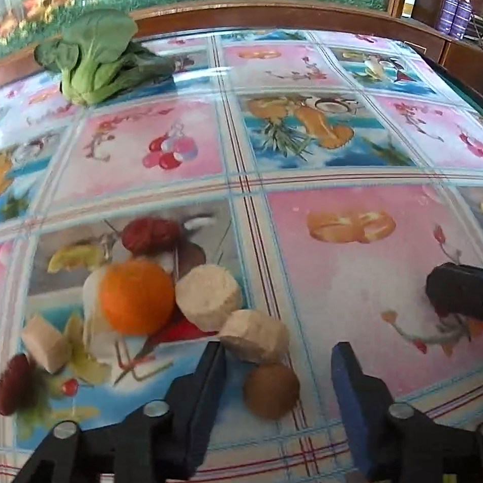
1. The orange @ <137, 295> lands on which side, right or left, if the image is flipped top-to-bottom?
left
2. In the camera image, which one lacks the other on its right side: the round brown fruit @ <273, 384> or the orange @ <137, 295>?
the round brown fruit
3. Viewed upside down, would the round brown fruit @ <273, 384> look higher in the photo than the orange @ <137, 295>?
yes
